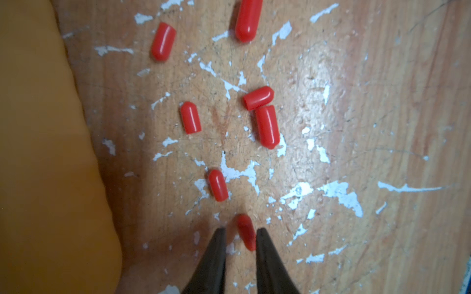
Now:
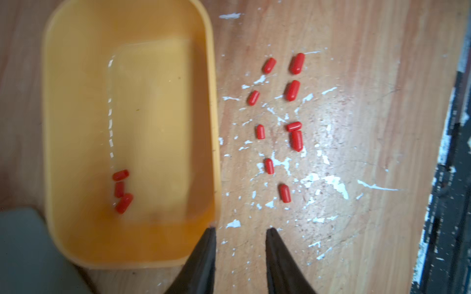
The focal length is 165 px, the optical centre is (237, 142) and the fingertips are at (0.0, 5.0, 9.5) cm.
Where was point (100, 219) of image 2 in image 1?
out of view
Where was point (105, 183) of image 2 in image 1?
out of view
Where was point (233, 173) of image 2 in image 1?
[150, 207]
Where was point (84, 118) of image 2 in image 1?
out of view
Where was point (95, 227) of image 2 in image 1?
out of view
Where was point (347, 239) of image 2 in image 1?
[361, 277]
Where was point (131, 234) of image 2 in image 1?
out of view
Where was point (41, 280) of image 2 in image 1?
out of view
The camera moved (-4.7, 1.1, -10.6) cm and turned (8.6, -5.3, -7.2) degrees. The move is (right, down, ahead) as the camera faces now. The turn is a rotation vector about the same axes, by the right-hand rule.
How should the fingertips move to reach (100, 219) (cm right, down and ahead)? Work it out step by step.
In image 1: out of view, so can't triangulate
Depth: about 19.5 cm
Right of the camera: about -16.2 cm
Down from the camera: about 8.6 cm
Offset = (right, down, depth) - fingertips = (-16.2, 8.6, 19.5) - (0.0, 5.0, 9.5) = (-16.2, 3.6, 10.0) cm
Between the fingers? no
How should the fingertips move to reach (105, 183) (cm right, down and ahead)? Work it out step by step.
In image 1: out of view, so can't triangulate
Depth: about 20.8 cm
Right of the camera: about -16.7 cm
Down from the camera: about 4.8 cm
Offset = (right, down, depth) - fingertips = (-16.7, 4.8, 20.8) - (0.0, 5.0, 9.5) = (-16.7, -0.2, 11.3) cm
Between the fingers? no
